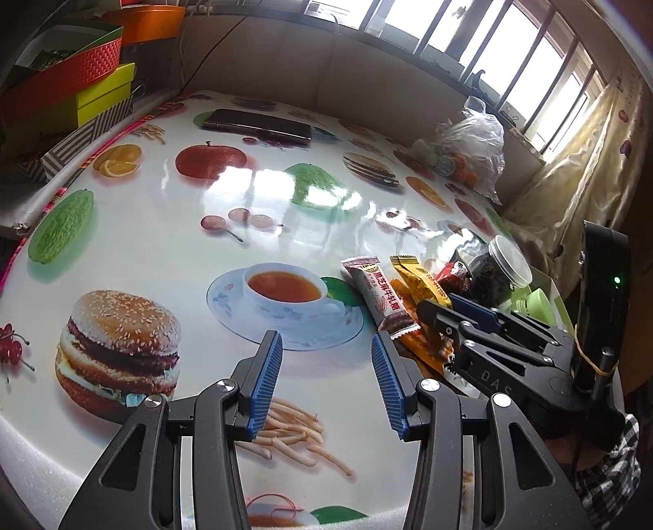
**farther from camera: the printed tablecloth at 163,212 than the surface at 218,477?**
yes

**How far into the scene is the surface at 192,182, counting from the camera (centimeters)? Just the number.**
20.7

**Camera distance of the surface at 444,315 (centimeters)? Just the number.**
16.5

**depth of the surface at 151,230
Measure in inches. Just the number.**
6.4

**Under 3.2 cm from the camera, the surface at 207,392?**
no

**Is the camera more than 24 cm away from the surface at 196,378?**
no

